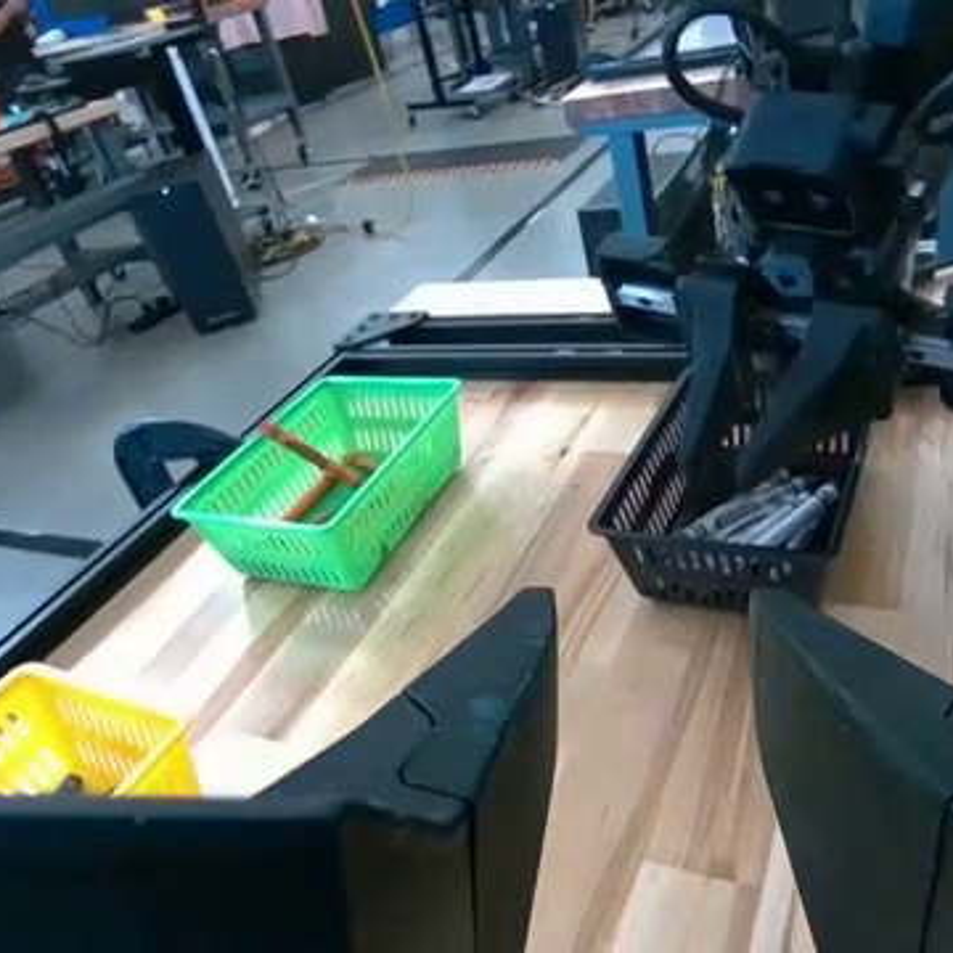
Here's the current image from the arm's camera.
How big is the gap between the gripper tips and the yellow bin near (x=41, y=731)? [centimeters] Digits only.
38.7
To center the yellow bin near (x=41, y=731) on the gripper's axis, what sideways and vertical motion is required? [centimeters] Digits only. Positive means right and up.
[-25.7, -18.1]
